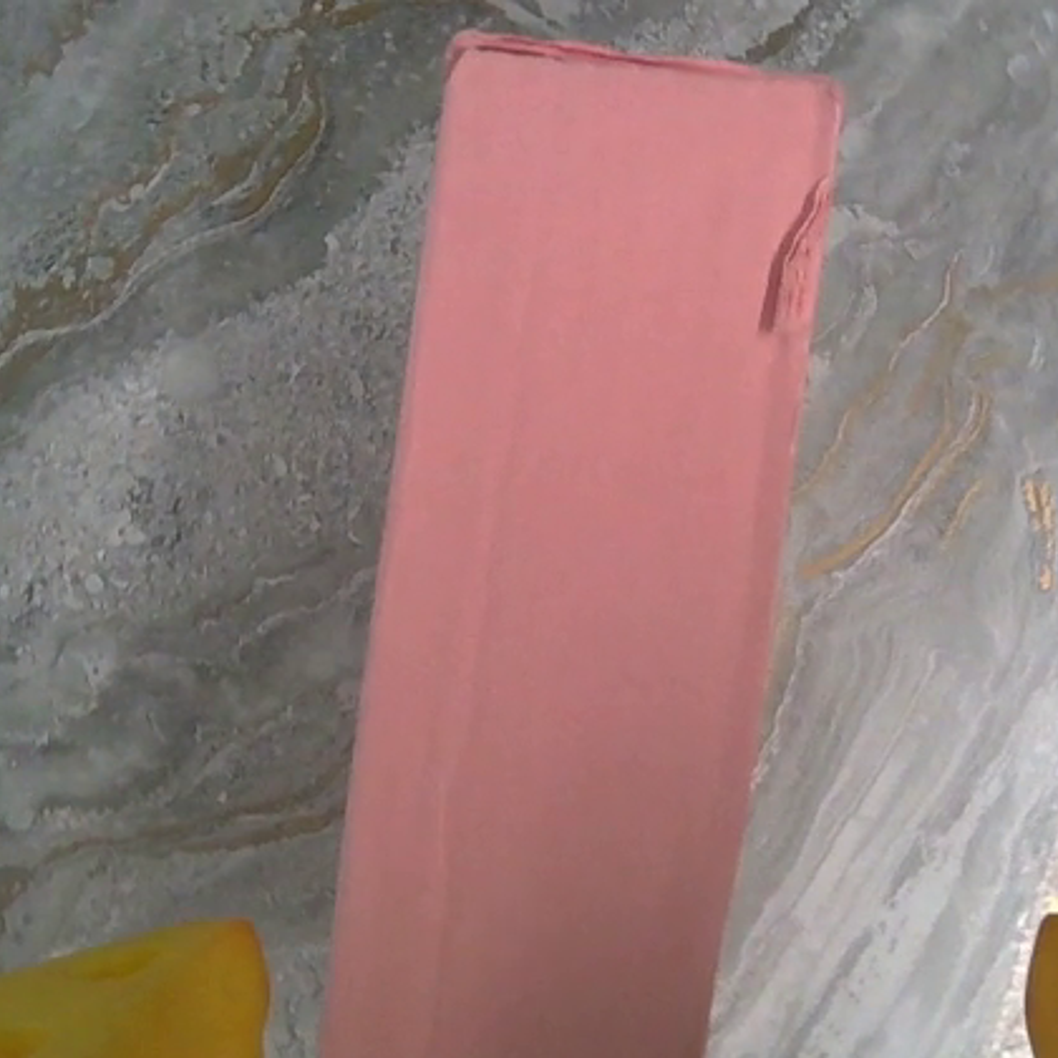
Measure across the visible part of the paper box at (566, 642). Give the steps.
Real size ≈ 3.9 cm
Opposite edges: (374, 617), (766, 669)
Apparent size = sqrt((766 - 374)^2 + (669 - 617)^2) = 395 px
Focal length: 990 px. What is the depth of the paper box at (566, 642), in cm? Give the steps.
Depth = focal length * real size / apparent size = 990 * 3.9 / 395 = 9.8 cm
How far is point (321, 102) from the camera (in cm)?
20.1
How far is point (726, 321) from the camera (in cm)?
9.8
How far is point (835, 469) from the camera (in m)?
0.201
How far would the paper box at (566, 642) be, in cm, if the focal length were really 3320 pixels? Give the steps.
Depth = focal length * real size / apparent size = 3320 * 3.9 / 395 = 32.8 cm
